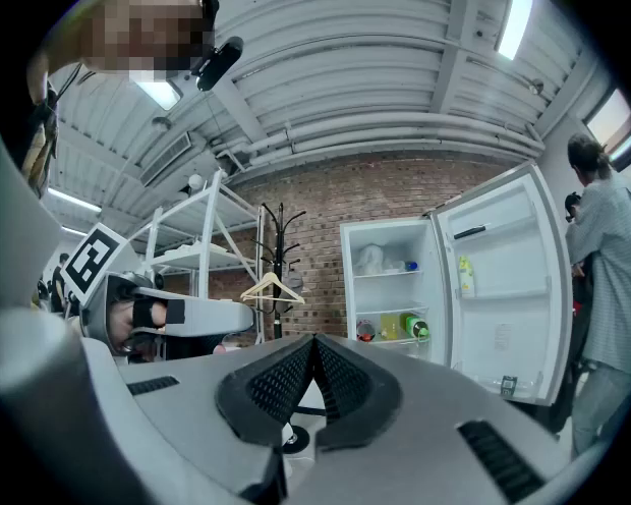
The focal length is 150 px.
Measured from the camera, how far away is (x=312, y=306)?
1.268 m

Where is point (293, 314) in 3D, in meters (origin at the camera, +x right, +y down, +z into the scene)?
(-0.192, 0.543, 1.292)

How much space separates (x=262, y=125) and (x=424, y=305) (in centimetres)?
223.9

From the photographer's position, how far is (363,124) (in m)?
1.273

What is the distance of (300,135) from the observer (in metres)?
1.247

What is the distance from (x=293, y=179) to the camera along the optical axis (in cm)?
161.0

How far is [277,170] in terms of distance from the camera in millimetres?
1700

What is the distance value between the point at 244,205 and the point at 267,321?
1072 mm

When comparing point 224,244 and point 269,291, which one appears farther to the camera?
point 224,244

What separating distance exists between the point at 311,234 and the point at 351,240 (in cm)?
57.5

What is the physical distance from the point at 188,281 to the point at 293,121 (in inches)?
88.10

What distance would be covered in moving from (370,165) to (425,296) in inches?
53.68

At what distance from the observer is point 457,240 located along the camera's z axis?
489 mm

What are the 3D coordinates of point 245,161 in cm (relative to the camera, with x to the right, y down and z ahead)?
(-80.4, -105.7, 154.1)

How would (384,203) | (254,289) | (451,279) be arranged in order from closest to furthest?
(451,279) < (254,289) < (384,203)

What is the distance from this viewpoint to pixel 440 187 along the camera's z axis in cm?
123.5

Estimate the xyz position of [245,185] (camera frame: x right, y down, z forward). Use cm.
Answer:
(-88.4, -85.0, 176.9)

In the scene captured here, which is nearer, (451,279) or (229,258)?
(451,279)

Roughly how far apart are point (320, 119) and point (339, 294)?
5.916 ft

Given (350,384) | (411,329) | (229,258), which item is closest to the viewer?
(350,384)

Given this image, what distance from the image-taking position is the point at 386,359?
6.5 centimetres

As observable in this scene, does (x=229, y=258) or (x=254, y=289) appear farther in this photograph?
(x=229, y=258)

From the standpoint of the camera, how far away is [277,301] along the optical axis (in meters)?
0.890
